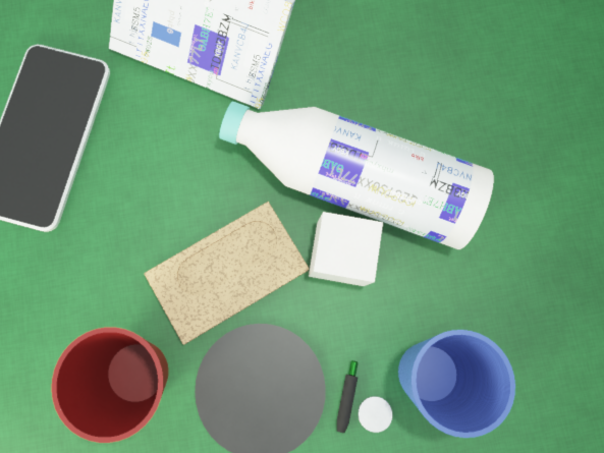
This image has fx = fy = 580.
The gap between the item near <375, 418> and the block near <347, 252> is 8.3 centimeters.
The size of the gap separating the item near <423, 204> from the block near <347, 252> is 0.4 centimeters.
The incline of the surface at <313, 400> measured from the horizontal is 0°.
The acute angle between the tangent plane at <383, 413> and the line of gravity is 90°.
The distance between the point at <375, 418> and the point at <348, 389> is 3.1 centimeters.
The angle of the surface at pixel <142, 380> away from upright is 90°.
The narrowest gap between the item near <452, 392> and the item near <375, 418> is 1.5 centimeters.
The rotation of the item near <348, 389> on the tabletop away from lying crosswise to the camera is 78°.
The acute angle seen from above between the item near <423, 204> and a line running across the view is 20°.
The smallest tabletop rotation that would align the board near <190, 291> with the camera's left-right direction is 31°.
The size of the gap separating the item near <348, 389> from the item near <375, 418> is 0.6 centimeters.
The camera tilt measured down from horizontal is 80°.
